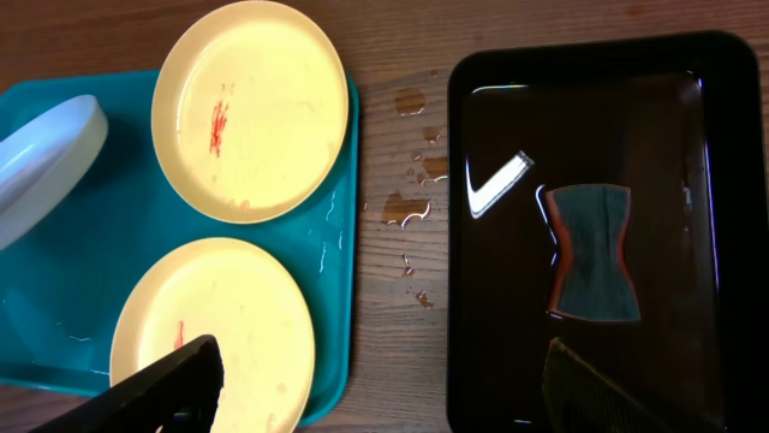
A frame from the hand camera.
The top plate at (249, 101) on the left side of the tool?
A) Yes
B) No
A
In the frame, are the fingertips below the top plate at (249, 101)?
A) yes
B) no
A
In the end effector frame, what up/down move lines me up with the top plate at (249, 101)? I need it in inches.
up: 0.8 inches
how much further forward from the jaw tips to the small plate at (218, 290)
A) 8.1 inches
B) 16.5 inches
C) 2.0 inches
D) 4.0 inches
A
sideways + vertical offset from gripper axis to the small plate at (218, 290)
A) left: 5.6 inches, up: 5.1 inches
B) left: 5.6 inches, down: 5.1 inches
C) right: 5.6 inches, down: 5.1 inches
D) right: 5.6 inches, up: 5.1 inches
B
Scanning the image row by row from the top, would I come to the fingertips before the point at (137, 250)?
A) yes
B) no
B
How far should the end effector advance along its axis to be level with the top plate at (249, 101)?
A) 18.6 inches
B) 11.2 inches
B
